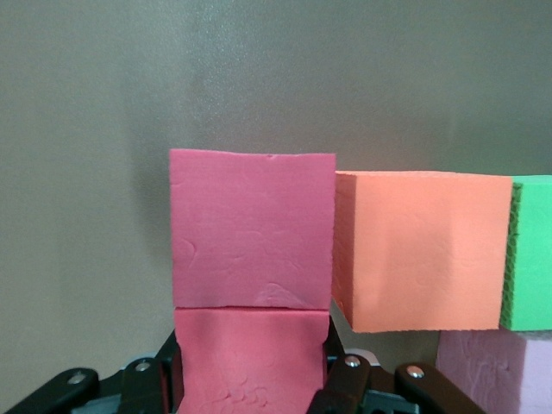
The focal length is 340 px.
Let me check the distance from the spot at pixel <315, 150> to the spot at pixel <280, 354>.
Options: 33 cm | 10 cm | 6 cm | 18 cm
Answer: 10 cm
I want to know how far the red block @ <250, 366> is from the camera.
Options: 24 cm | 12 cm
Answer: 12 cm
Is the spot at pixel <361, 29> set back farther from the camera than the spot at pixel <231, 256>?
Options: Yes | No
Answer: Yes
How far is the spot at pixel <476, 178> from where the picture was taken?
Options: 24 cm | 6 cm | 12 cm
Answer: 12 cm
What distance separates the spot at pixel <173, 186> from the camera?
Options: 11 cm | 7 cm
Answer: 11 cm
